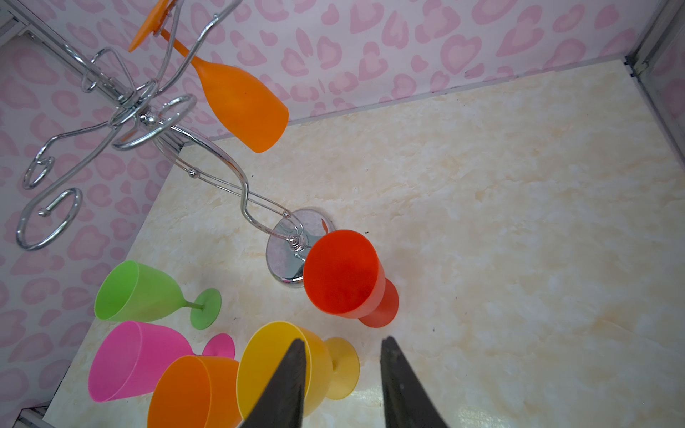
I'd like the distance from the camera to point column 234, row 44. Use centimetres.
roughly 53.8 cm

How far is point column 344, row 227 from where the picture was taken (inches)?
roughly 18.1 in

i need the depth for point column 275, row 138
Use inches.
roughly 13.7 in

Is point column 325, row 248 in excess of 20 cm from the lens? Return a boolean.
true

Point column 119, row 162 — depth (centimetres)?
roughly 71.5 cm

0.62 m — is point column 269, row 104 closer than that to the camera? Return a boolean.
true

